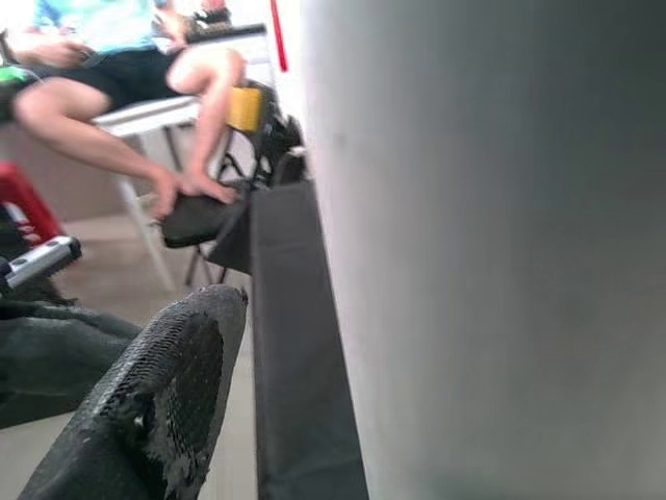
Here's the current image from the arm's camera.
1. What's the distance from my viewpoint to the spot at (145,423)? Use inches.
2.4 in
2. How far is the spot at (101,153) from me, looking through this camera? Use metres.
1.036 m
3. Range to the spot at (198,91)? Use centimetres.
108.6 cm
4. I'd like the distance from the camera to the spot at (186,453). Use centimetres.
6.9 cm
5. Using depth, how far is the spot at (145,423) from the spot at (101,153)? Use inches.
45.1 in
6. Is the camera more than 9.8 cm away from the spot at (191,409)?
no
